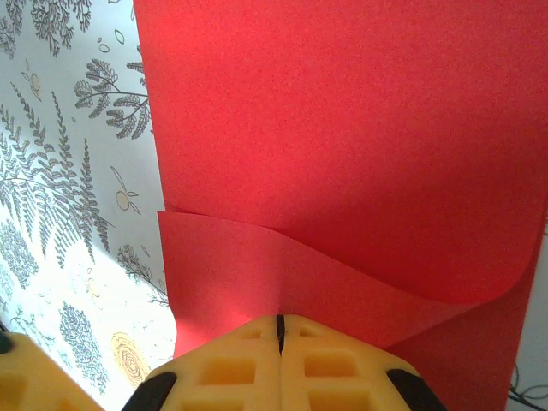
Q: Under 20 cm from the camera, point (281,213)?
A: Yes.
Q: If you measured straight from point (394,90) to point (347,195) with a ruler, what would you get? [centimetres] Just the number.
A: 2.3
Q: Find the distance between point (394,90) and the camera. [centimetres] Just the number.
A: 6.2
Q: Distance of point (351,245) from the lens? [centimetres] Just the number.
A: 7.6
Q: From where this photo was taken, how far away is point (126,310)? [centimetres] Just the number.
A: 15.3
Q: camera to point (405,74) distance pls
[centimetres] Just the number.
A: 6.0
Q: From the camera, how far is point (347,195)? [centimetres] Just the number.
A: 7.3
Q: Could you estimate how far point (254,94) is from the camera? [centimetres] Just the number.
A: 8.0
